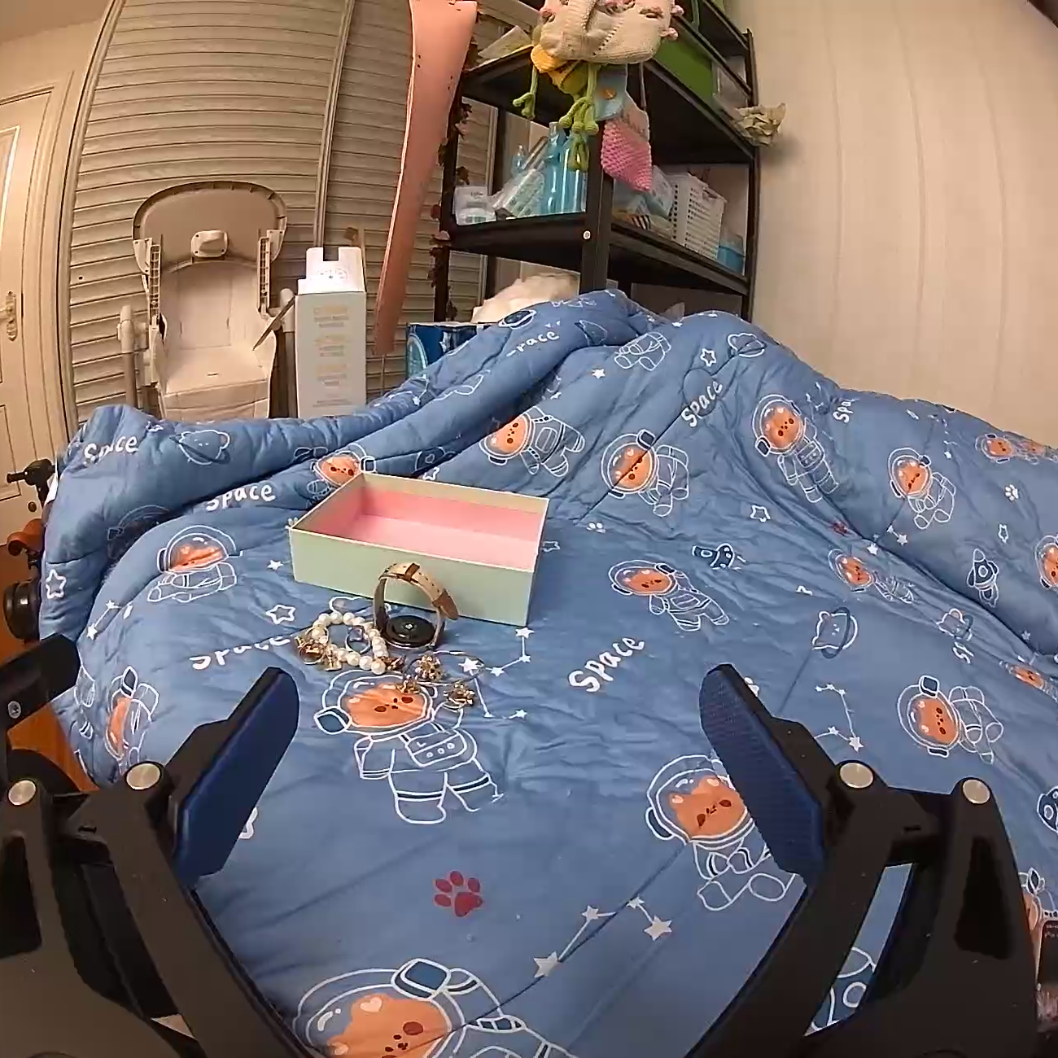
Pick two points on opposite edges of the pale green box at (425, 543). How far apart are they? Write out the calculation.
True size ≈ 21.9 cm
Edges: (298, 521), (535, 562)
Size in pixels = √((535 - 298)² + (562 - 521)²) = 241 px
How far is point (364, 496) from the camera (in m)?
0.519
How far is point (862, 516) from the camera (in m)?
0.480
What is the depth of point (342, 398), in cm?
77.3
